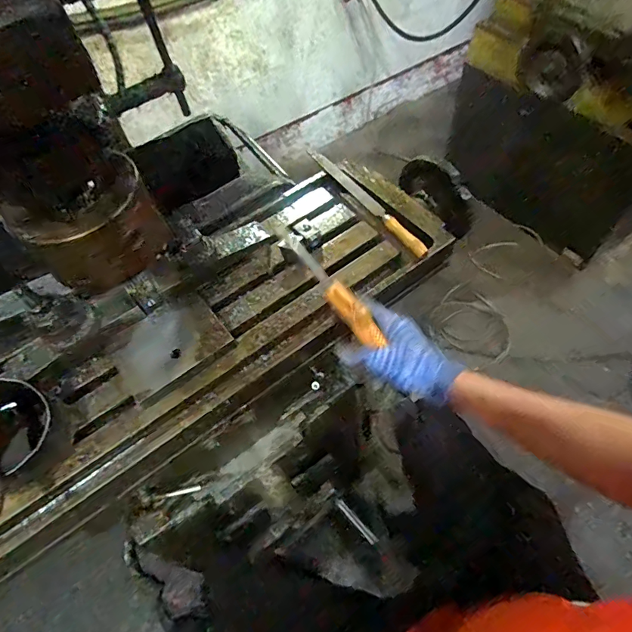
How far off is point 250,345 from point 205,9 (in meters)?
1.385

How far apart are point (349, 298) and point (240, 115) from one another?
62.71 inches

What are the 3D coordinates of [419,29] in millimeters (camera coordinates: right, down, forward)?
(490, -1349, 2024)

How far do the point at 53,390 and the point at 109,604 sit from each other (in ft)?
3.264

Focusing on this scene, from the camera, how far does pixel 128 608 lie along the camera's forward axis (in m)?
1.176

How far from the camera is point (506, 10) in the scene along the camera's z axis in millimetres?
1425

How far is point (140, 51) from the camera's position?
4.489ft

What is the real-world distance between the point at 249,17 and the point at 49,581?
1855 mm

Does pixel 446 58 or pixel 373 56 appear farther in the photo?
pixel 446 58

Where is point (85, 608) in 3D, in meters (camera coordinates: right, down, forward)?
(-0.618, 0.781, 1.148)

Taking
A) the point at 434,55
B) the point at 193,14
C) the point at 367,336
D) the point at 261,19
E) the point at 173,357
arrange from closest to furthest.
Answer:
1. the point at 367,336
2. the point at 173,357
3. the point at 193,14
4. the point at 261,19
5. the point at 434,55

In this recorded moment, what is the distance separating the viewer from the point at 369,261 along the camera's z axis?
23.03 inches

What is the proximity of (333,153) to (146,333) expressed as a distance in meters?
1.867

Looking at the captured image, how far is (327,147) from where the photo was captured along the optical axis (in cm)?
213.3

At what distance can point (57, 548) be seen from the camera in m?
1.181

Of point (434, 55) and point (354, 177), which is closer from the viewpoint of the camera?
point (354, 177)

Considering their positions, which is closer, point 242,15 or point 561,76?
point 561,76

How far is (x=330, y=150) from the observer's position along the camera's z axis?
7.069 feet

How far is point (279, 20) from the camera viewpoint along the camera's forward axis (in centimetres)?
156.4

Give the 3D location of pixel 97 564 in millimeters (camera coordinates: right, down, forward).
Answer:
(-606, 690, 1193)

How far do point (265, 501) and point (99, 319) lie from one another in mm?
340

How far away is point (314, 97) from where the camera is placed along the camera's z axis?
1.903 meters

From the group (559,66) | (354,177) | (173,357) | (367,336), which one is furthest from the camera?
(559,66)
